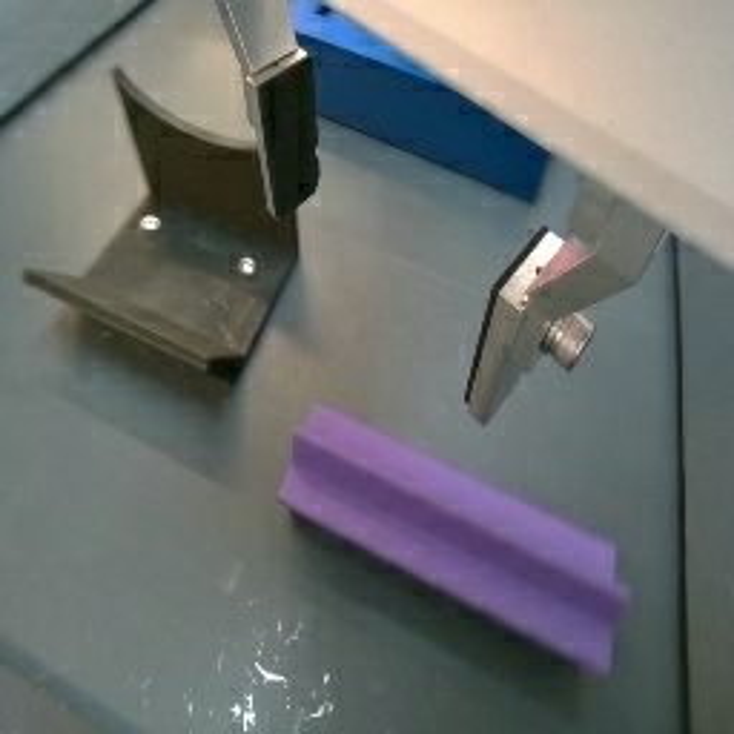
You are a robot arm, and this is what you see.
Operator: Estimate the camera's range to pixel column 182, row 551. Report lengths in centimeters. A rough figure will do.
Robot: ~22 cm.
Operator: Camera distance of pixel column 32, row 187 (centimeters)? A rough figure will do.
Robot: ~33 cm.
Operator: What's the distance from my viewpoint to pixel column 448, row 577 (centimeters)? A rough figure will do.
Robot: ~19 cm.
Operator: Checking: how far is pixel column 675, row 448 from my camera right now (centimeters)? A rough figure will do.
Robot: ~26 cm.
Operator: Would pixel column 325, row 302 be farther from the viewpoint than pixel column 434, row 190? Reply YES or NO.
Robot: NO.
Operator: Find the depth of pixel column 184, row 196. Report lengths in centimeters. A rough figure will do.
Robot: ~31 cm.
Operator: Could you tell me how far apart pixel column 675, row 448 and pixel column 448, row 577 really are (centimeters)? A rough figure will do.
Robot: ~16 cm.
